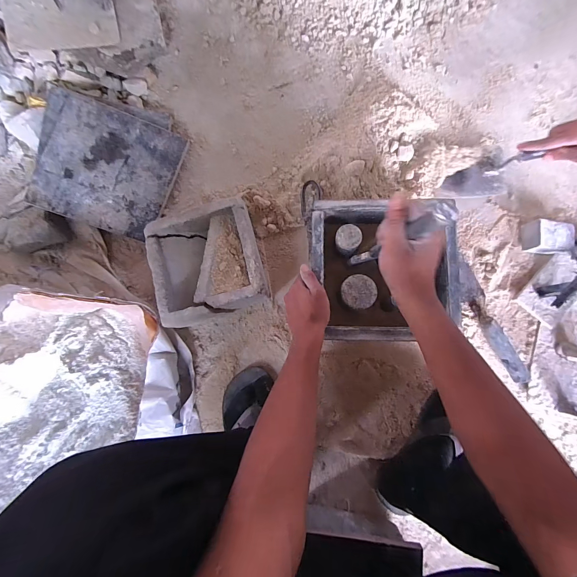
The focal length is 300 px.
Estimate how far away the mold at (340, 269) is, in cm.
53.5
